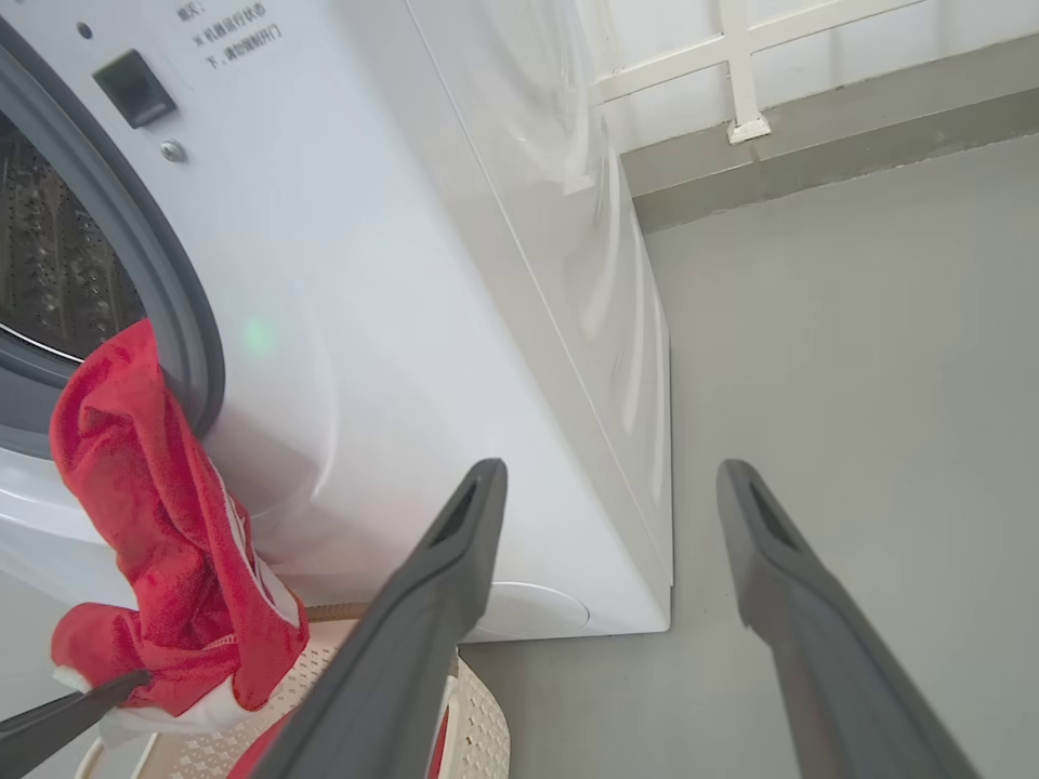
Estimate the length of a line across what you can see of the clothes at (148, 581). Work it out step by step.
Real size ~ 20.2 cm
Opposite edges: (55, 408), (226, 725)
Size in pixels = sqrt((226 - 55)**2 + (725 - 408)**2) = 360 px
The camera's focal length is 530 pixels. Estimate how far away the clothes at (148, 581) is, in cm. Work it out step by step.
Distance = focal length * real size / size in pixels = 530 * 20.2 / 360 = 29.7 cm
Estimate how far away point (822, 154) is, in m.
0.882
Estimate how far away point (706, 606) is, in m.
0.465
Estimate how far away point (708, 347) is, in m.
0.714
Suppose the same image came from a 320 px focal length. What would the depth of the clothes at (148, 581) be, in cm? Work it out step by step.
Distance = focal length * real size / size in pixels = 320 * 20.2 / 360 = 18.0 cm
